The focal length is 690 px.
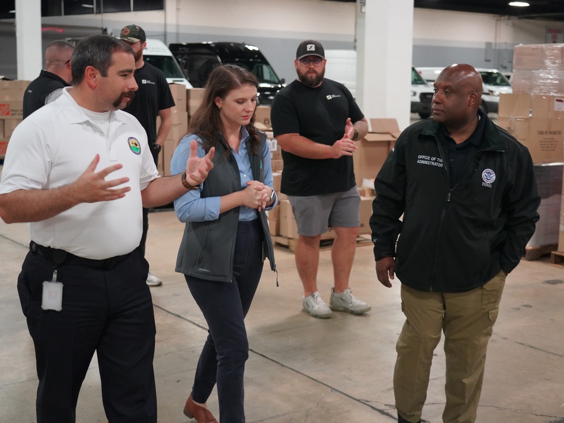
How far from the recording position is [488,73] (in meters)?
22.3

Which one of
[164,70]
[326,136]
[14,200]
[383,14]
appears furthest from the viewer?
[164,70]

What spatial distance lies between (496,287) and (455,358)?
0.32 meters

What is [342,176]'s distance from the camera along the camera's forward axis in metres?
4.55

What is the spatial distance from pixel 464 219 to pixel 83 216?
139 cm

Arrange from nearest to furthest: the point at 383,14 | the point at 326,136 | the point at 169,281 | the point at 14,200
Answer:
1. the point at 14,200
2. the point at 326,136
3. the point at 169,281
4. the point at 383,14

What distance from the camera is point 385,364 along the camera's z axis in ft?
12.7

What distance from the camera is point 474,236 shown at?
2.66m

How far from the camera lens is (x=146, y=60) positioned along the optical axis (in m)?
14.6

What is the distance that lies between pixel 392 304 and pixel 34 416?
8.71 feet

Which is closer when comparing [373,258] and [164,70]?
[373,258]

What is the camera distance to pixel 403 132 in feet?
9.24

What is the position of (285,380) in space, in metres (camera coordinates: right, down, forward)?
(0.02, 0.88, 3.64)

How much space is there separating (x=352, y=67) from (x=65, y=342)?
16.6 meters

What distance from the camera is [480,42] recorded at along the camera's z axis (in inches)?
1174

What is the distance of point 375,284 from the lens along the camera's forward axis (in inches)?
217

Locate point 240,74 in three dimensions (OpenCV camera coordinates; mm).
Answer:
(-170, -558, 2822)

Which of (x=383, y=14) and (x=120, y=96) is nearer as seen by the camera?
(x=120, y=96)

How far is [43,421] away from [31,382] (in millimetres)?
1402

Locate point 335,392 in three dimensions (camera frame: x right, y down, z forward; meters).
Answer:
(0.27, 0.91, 3.48)

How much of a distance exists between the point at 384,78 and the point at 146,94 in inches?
179

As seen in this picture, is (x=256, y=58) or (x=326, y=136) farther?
(x=256, y=58)

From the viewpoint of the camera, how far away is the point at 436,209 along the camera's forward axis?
2.66m
